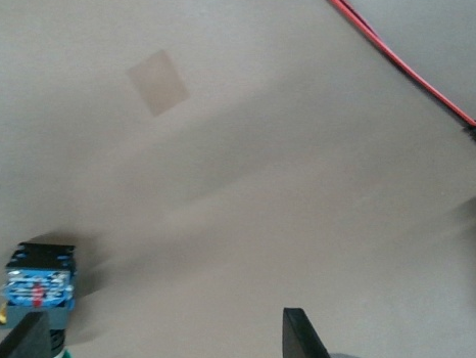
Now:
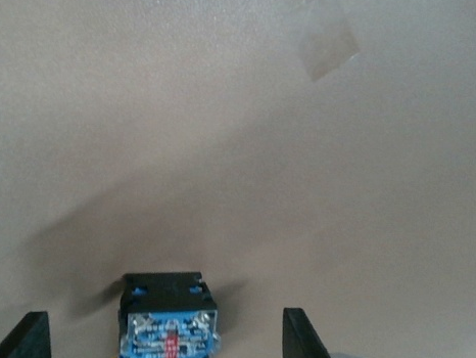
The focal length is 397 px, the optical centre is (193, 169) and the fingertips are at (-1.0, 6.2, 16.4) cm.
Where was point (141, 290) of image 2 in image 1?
[24, 254]
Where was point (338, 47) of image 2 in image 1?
[174, 93]
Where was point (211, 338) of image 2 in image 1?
[65, 289]
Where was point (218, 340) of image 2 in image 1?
[70, 291]
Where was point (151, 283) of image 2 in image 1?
[33, 250]
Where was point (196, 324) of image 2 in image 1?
[54, 280]
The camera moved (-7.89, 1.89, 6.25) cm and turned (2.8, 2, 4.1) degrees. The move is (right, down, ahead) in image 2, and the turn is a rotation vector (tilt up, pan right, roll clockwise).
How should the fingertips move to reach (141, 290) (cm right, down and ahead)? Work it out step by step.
Same point in image 1: (24, 254)
Lens distortion: small
Without the rotation = (24, 254) rotated by (-2.8, -2, -4.1) degrees = (13, 289)
Shift in x = 13 − 141 = -128 px
Pixels from centre = 13 − 193 = -180 px
Depth = (focal length × move right − pixels from centre × move ahead) ÷ shift = (397 × (-7.89) − (-180) × 6.25) ÷ (-128) = (-3132.33 − (-1125)) ÷ (-128) = -2007.33 ÷ (-128) = 15.7 cm
Right of the camera = (x − centre x) × depth ÷ focal length = (141 − 193) × 15.7 ÷ 397 = -2.1 cm
Down from the camera = (y − centre y) × depth ÷ focal length = (290 − 169) × 15.7 ÷ 397 = 4.8 cm
Offset = (right, down, depth) − fingertips = (-2.1, 4.8, 15.7) − (-1.0, 6.2, 16.4) = (-1.1, -1.4, -0.7) cm
Between the fingers? maybe
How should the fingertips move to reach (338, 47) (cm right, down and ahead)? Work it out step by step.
Same point in image 1: (174, 93)
Lens distortion: small
Without the rotation = (174, 93) rotated by (-2.8, -2, -4.1) degrees = (156, 115)
Shift in x = 156 − 338 = -182 px
Pixels from centre = 156 − 193 = -37 px
Depth = (focal length × move right − pixels from centre × move ahead) ÷ shift = (397 × (-7.89) − (-37) × 6.25) ÷ (-182) = (-3132.33 − (-231.25)) ÷ (-182) = -2901.08 ÷ (-182) = 15.9 cm
Right of the camera = (x − centre x) × depth ÷ focal length = (338 − 193) × 15.9 ÷ 397 = 5.8 cm
Down from the camera = (y − centre y) × depth ÷ focal length = (47 − 169) × 15.9 ÷ 397 = -4.9 cm
Offset = (right, down, depth) − fingertips = (5.8, -4.9, 15.9) − (-1.0, 6.2, 16.4) = (6.8, -11.1, -0.5) cm
Between the fingers? no
